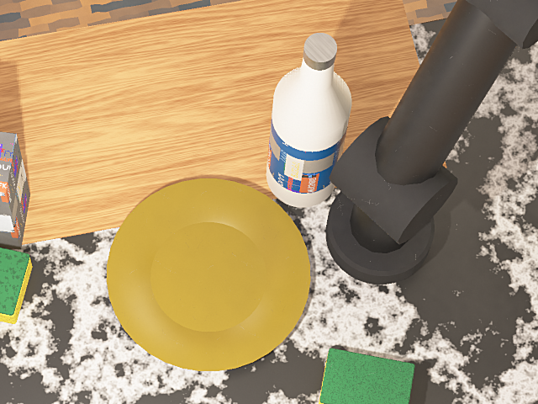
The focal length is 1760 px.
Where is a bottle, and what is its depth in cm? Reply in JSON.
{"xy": [308, 126], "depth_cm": 168.1}
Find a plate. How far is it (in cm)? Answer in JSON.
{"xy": [208, 274], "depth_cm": 182.7}
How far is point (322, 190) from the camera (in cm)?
183.2
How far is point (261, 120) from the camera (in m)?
1.898
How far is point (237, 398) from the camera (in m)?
1.784
